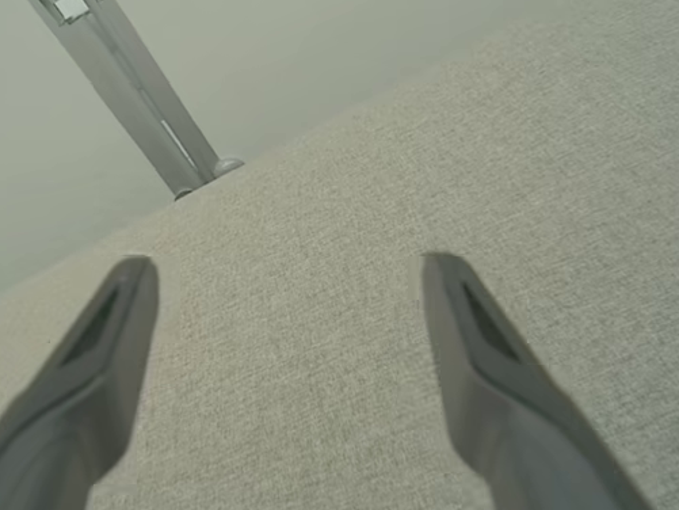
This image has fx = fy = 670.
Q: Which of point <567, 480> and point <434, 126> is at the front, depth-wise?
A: I'd say point <567, 480>.
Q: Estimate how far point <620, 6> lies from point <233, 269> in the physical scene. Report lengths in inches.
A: 10.6 inches or so.
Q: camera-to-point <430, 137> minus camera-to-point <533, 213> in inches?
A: by 3.1 inches
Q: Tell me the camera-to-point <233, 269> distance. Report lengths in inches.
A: 13.6 inches, roughly.
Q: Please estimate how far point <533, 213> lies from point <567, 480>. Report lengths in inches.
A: I'd say 8.8 inches.
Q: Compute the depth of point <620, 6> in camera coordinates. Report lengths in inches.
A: 15.6 inches.
